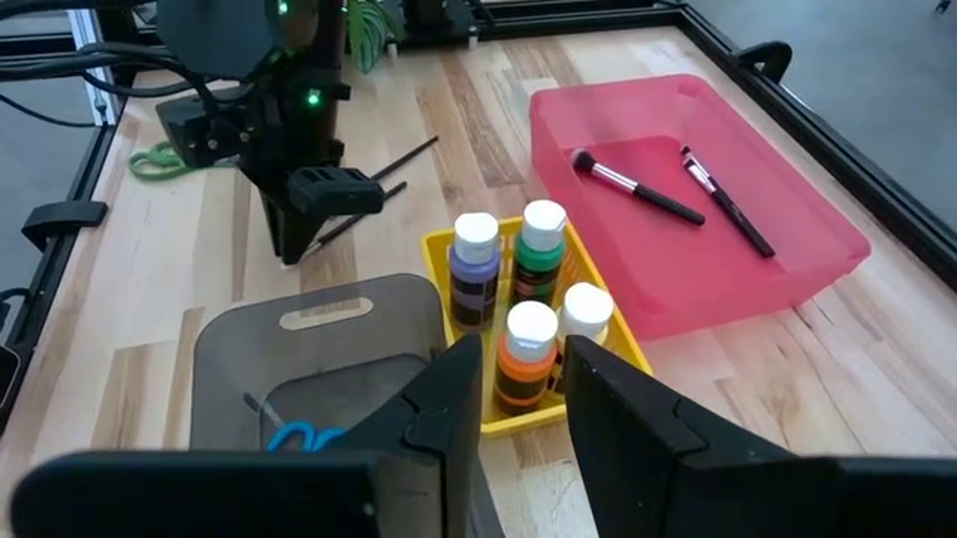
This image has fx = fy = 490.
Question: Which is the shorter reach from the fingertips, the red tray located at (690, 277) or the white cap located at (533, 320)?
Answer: the white cap

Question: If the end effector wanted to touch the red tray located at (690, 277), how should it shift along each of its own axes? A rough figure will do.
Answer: 17 centimetres right, 10 centimetres down, 29 centimetres forward

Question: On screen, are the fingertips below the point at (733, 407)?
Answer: no

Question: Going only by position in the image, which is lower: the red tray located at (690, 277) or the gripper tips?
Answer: the gripper tips

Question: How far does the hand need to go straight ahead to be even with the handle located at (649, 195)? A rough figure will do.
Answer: around 36 centimetres

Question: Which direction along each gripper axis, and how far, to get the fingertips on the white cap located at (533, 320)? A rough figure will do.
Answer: 2 centimetres right, 6 centimetres down, 14 centimetres forward

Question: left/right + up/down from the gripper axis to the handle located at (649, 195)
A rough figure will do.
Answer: 15 centimetres right, 4 centimetres down

